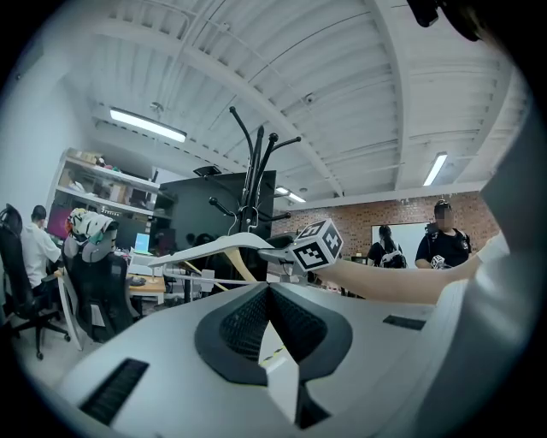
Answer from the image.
Input: What margin of depth does the point at [318, 163] have over the point at [222, 192]?
Output: 1.4 m
Input: Quick check: how far is the point at [195, 168] from the point at [349, 188]?
Output: 4.2 m
Input: Let me check the distance from the point at [318, 163] to the point at [367, 110].
Output: 1.2 m
Input: I'm trying to figure out if the point at [349, 188] or the point at [367, 110] is closer to the camera. Which?
Output: the point at [367, 110]
Input: Depth-wise, the point at [195, 168] or the point at [191, 113]: which comes first?
Output: the point at [191, 113]
Input: Compute the depth of the point at [308, 279] in camera coordinates.
Output: 0.3 m
Input: how far is the point at [308, 279] from the point at [222, 192] in real life
Output: 0.7 m
